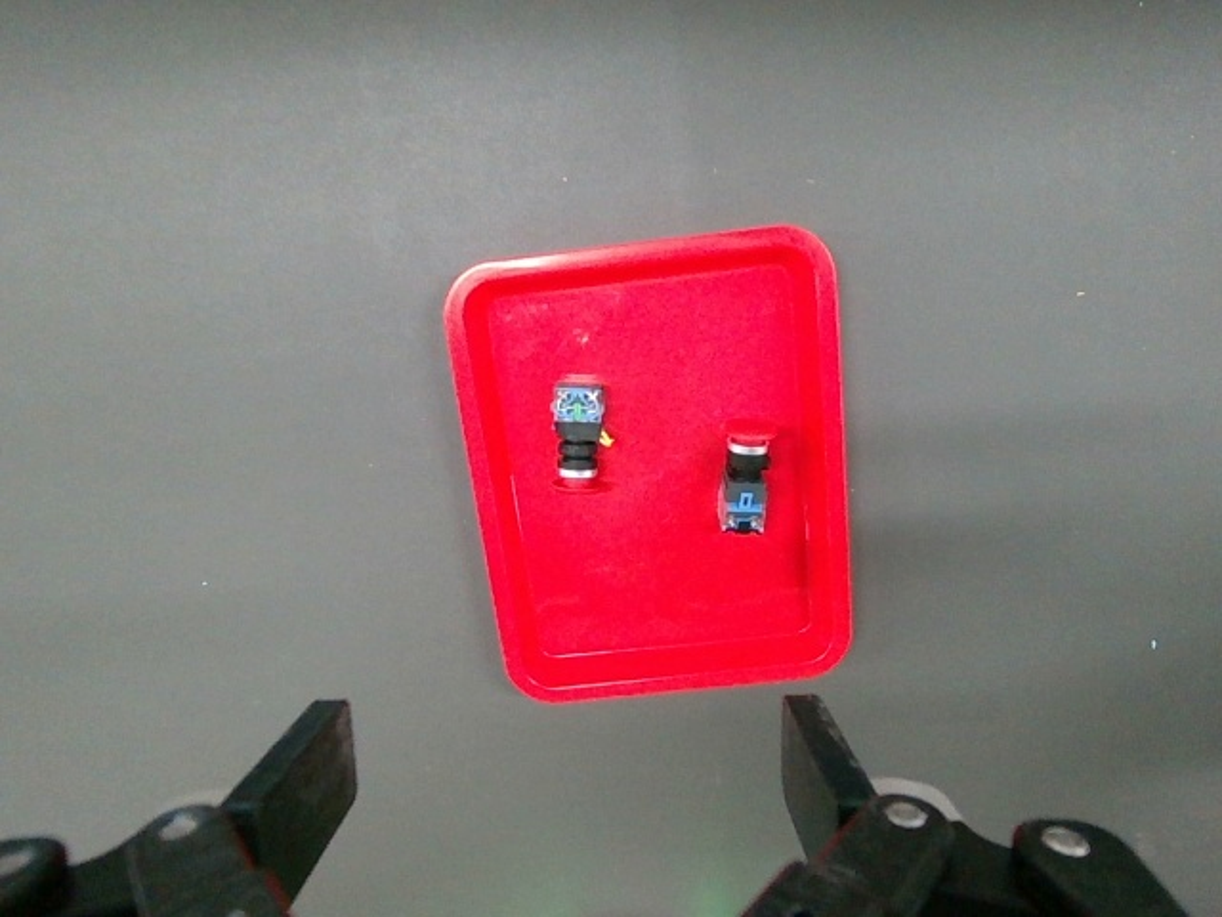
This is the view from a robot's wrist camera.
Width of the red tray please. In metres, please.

0.264 meters.

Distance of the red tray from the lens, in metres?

0.581 meters.

